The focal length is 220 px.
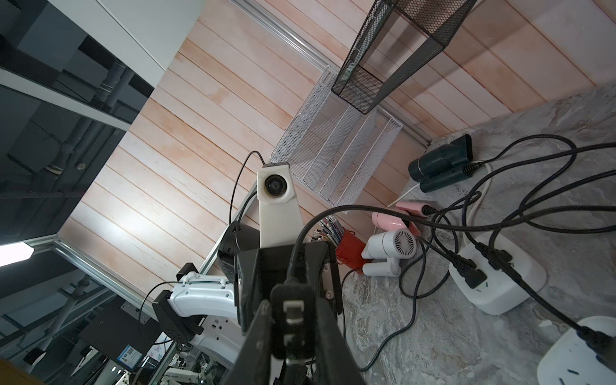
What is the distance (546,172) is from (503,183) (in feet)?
0.20

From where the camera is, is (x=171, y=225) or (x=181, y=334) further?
(x=171, y=225)

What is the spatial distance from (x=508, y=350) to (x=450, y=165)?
0.37m

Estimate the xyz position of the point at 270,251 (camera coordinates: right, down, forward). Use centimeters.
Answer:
(-2.3, 5.3, 19.9)

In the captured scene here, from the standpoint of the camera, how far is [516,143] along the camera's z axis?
428 millimetres

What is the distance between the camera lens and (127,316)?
0.81 m

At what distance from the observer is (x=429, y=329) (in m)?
0.38

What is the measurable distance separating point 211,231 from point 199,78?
1.702 ft

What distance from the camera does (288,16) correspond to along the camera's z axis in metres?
0.72

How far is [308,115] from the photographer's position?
71.8 centimetres

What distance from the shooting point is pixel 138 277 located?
2.517 ft

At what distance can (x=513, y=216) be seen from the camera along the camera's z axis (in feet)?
1.15

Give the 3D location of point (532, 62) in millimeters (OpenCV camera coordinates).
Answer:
(467, -234, 423)

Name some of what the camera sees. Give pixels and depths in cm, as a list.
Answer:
- black two-pronged plug (293, 321): 8.0 cm

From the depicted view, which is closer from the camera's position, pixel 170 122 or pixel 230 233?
pixel 230 233

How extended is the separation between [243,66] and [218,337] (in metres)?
0.78

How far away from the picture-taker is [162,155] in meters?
0.78

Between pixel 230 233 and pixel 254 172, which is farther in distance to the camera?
pixel 254 172
